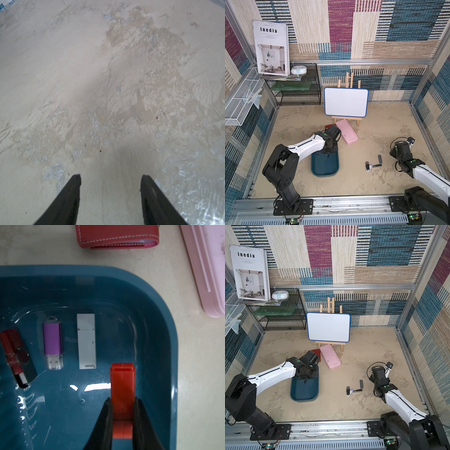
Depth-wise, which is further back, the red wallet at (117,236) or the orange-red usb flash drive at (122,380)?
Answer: the red wallet
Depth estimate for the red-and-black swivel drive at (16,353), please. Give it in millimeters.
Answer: 133 mm
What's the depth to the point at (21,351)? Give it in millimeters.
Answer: 137 mm
